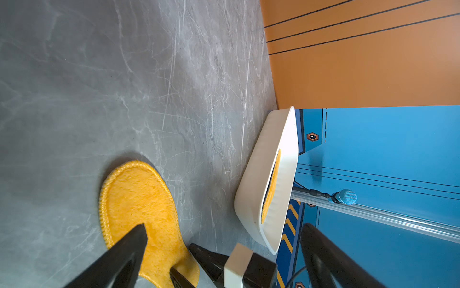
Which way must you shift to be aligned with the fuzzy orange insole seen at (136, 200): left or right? Left
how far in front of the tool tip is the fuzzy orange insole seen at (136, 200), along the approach ~6.7 cm
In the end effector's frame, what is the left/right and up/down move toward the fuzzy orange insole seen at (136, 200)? 9.6 cm left and 4.4 cm down
